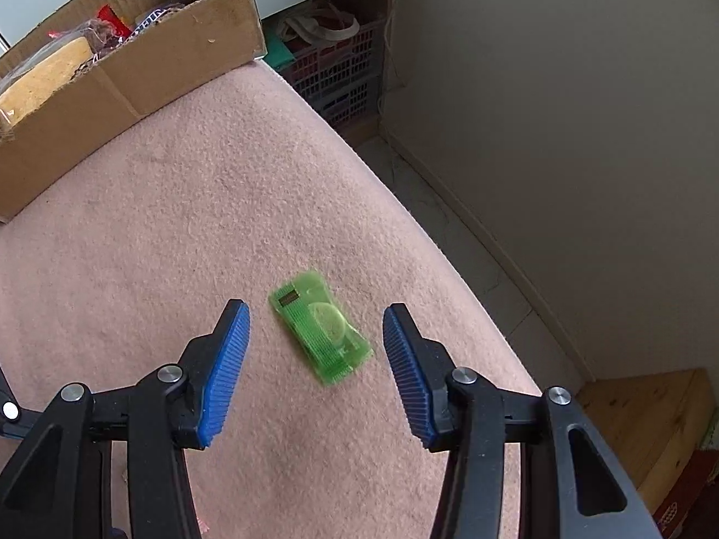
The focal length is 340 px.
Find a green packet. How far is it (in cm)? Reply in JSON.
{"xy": [319, 336], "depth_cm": 13.8}
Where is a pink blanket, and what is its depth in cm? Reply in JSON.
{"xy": [156, 228], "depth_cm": 17.0}
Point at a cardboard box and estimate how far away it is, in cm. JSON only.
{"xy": [129, 57], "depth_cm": 15.7}
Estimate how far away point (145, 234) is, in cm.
16.9
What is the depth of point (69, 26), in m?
0.225
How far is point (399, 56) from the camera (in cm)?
69.1
